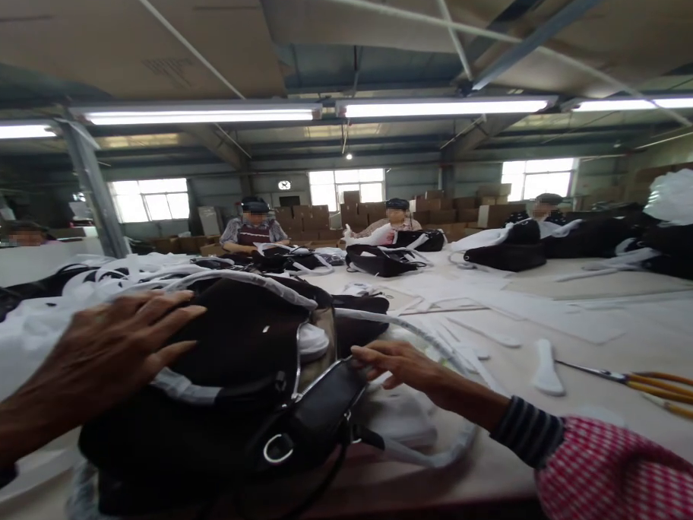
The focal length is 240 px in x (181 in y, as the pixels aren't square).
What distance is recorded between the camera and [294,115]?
1171mm

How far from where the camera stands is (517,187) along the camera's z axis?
289.30 inches

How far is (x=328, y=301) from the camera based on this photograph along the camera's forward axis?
45.8cm

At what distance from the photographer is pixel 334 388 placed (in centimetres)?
27.6

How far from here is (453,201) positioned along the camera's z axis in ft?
22.515

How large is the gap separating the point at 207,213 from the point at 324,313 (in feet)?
24.989

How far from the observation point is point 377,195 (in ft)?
19.646

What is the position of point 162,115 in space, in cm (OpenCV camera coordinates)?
(-92.1, -95.5, 109.6)

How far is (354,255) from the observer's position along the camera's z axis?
111.1 cm

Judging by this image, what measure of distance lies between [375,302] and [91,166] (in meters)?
1.618

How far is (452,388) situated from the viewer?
0.863 ft

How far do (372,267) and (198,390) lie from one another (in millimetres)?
849

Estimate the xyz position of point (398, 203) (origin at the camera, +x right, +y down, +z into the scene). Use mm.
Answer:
(396, -573, 1838)

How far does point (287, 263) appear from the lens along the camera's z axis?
3.656 ft

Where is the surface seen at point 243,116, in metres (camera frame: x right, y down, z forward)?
(-0.543, -0.996, 1.178)
